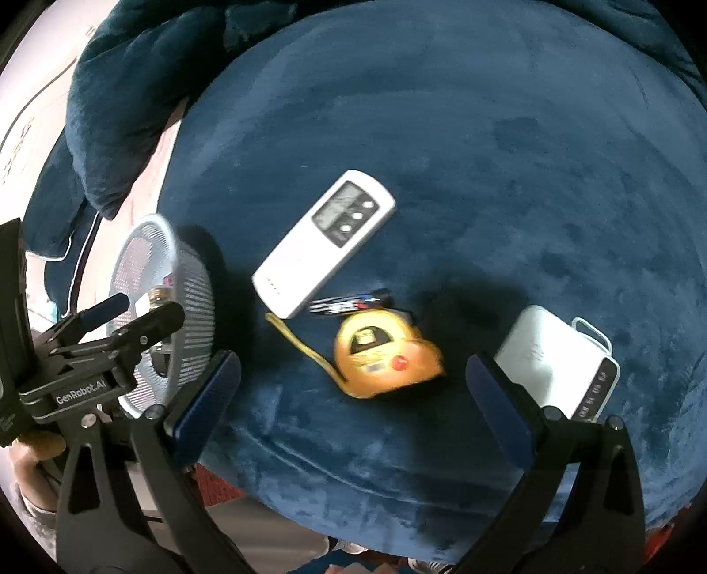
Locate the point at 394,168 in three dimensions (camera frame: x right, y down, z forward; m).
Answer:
(0.039, -0.101, 0.225)

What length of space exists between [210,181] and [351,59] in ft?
0.84

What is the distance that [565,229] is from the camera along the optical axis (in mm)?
160

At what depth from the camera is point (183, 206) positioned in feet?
1.14

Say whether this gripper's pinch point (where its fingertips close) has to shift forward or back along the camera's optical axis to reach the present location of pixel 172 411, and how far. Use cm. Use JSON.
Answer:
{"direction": "back", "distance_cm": 6.4}

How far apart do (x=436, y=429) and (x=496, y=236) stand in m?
0.15

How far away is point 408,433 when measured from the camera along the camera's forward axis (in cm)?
18.5

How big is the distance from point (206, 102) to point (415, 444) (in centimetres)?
64.6

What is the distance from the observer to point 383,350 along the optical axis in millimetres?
182

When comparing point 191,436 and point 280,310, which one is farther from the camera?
point 280,310

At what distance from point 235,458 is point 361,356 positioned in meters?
0.21

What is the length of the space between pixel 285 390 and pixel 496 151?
0.28 metres

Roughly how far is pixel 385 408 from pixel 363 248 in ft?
0.43

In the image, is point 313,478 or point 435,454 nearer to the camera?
point 435,454

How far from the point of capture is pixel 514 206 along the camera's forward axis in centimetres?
18.0

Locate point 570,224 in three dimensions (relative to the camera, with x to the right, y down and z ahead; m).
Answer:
(0.173, -0.045, 0.158)

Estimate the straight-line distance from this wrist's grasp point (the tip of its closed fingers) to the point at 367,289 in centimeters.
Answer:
9.6

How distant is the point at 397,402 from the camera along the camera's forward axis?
19.3 centimetres

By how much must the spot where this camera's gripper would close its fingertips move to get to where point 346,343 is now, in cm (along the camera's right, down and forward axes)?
(-0.4, 0.9, 6.8)

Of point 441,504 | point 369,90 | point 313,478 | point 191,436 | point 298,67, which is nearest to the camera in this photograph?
point 191,436

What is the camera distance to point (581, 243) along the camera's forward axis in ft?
0.50

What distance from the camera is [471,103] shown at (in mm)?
202

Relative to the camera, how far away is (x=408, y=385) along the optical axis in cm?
19.2

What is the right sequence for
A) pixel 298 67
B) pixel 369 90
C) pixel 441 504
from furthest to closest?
pixel 298 67 → pixel 369 90 → pixel 441 504

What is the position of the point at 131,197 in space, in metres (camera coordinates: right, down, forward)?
(-0.514, -0.201, 0.461)

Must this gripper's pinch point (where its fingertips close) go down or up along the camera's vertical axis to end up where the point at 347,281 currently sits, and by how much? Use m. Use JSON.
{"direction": "up", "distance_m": 0.037}

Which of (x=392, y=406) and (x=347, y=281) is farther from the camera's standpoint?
(x=347, y=281)
